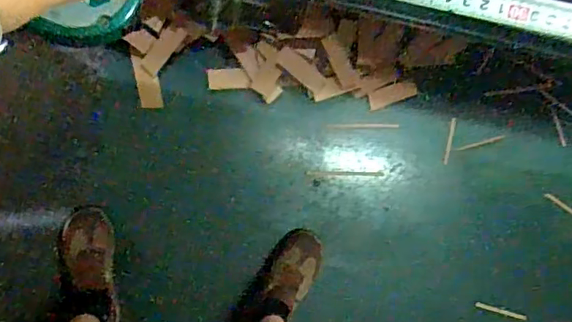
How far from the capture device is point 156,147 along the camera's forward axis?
1.112 m

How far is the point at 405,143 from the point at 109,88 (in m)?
0.624

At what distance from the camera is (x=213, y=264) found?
1.123 m

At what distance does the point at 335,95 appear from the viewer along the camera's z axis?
1.133m

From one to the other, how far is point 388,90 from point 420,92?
0.070 m

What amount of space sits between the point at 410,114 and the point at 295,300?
461 mm

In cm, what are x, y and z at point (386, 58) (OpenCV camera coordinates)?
(20.7, -21.2, 112.7)

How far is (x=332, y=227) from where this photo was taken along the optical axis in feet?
3.800

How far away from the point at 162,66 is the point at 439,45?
567 millimetres

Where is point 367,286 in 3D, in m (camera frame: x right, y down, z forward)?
(0.172, 0.265, 1.138)

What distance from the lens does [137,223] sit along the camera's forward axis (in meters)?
1.104

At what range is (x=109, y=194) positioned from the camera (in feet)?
3.551

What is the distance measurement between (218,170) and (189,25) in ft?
0.979

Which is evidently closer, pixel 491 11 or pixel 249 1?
pixel 491 11

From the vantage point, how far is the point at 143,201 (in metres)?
1.108

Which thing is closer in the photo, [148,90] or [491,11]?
[491,11]

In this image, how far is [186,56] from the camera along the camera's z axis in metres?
1.090

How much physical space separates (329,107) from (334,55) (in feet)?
0.361

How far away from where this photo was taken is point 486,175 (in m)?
1.182

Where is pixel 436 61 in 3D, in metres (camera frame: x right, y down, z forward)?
(0.313, -0.208, 1.138)

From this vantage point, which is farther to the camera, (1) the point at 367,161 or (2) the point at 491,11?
(1) the point at 367,161
